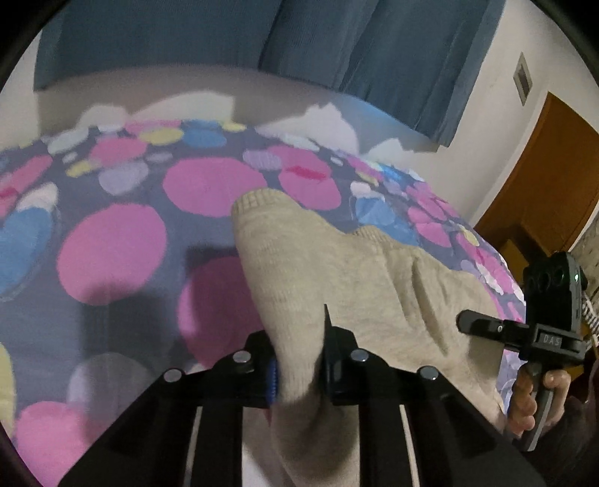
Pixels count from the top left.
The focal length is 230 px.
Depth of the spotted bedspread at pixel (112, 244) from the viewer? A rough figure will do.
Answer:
0.17 m
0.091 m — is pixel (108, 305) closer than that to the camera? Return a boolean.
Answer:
false
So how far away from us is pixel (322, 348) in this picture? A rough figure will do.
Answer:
0.09 m
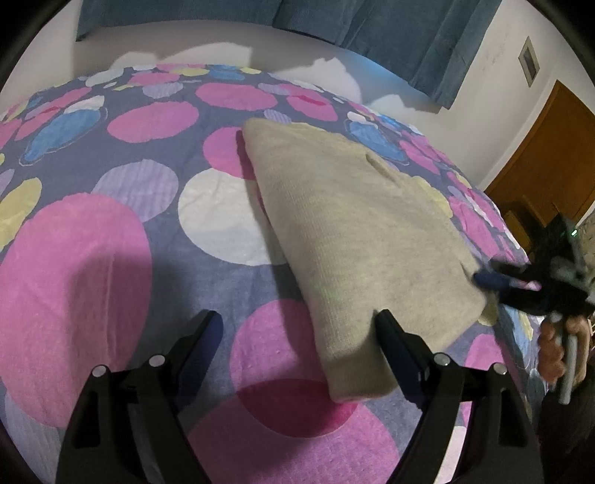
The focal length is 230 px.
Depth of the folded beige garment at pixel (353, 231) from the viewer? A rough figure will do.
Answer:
0.14 m
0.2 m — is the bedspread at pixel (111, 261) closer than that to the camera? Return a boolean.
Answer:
true
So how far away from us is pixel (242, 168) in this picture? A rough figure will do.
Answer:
0.20 m
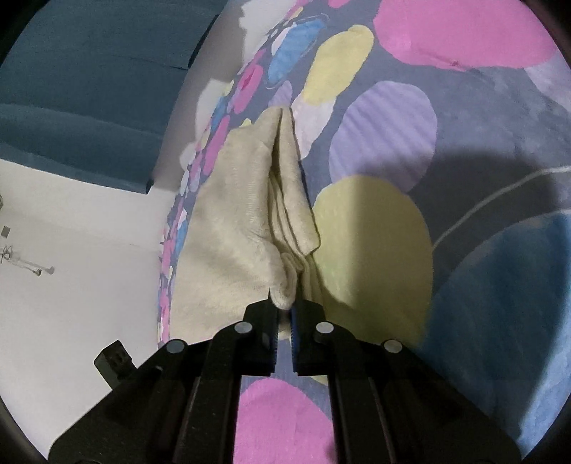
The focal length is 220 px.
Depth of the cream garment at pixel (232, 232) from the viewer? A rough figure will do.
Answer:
0.16 m
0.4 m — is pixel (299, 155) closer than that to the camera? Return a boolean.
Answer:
true
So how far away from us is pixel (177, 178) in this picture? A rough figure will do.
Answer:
0.88 m
